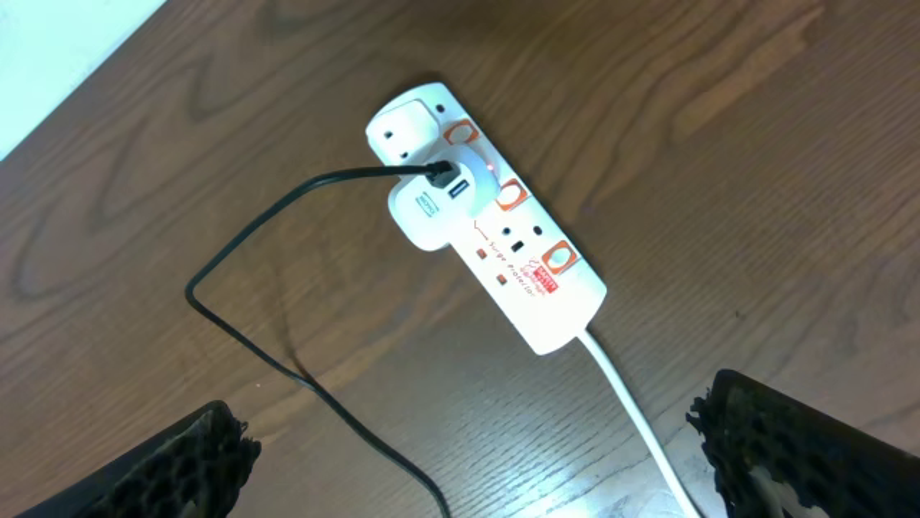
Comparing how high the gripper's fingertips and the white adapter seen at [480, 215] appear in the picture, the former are lower.
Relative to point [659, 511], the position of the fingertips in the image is higher.
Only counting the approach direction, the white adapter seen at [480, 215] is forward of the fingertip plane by 23 cm.
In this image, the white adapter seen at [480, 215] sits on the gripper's right.
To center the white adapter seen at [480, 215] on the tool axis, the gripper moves 2 cm to the right and 4 cm down.
